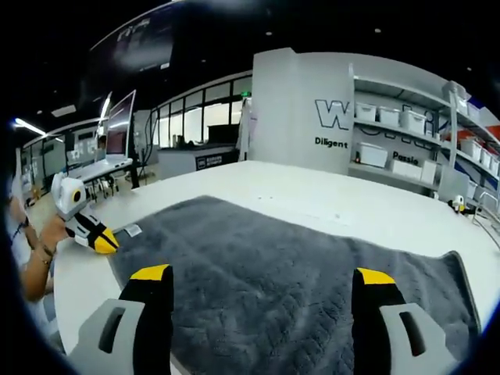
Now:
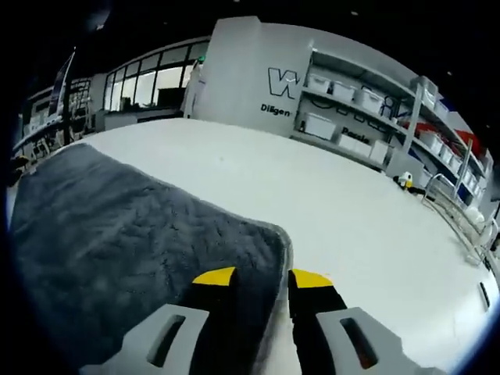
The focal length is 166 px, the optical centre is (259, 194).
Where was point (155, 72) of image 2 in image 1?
[200, 108]
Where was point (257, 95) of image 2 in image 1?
[309, 128]
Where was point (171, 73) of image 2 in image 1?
[217, 109]
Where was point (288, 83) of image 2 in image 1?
[337, 114]
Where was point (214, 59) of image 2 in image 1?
[261, 95]
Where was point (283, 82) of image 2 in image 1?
[332, 113]
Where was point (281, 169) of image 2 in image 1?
[382, 222]
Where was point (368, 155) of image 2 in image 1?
[419, 178]
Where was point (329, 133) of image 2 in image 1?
[382, 160]
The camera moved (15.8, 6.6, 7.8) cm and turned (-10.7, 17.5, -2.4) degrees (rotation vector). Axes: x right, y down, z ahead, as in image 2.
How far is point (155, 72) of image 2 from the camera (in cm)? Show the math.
Same point in image 1: (200, 108)
Lens distortion: too large to triangulate
Depth by eye ≈ 277.7 cm
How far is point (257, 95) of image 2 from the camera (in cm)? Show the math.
Same point in image 1: (309, 128)
Lens distortion: too large to triangulate
Depth by eye ≈ 224.2 cm
